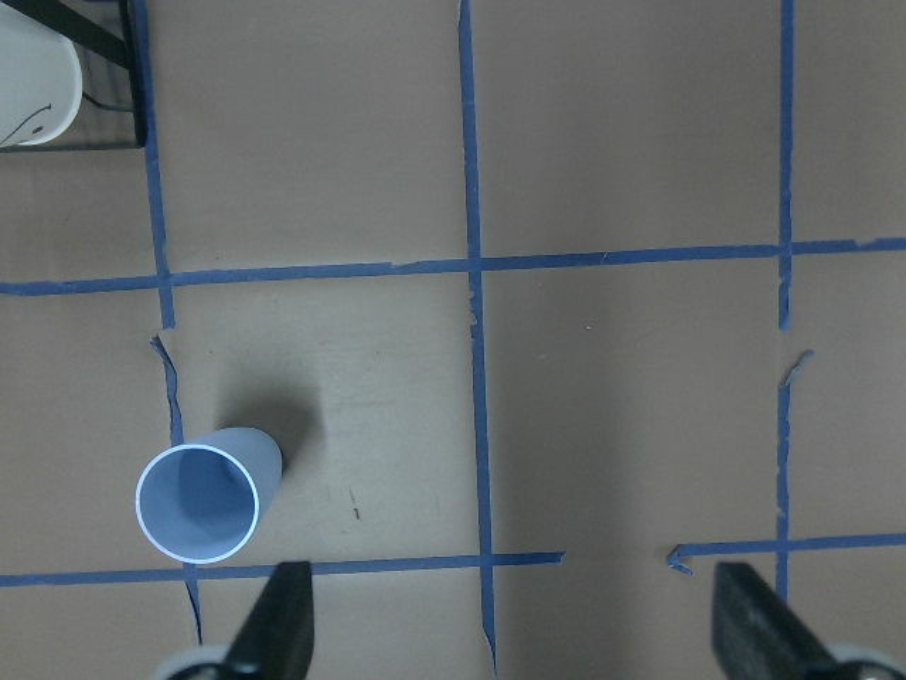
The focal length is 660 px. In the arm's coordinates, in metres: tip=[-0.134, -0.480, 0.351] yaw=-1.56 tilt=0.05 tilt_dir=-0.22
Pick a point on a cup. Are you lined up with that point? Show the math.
Cup: at (205, 492)
Spot straight below the gripper: (470, 387)
Offset right in the picture ≈ -0.204 m
Offset up in the picture ≈ -0.073 m
Picture right, in the arm's axes = (cos(yaw), sin(yaw)) = (cos(-1.56), sin(-1.56)) = (0.011, -1.000)
Picture up, in the arm's axes = (-sin(yaw), cos(yaw)) = (1.000, 0.011)
Move = offset right × picture right + offset up × picture up = -0.204 × (0.011, -1.000) + (-0.073) × (1.000, 0.011) = (-0.075, 0.203) m
Target = tip + move = (-0.134, -0.480) + (-0.075, 0.203) = (-0.209, -0.277) m
Length of the move = √((-0.075)² + 0.203²) = 0.216 m
Lined up (within 0.02 m)? 0.216 ≥ 0.02, so no
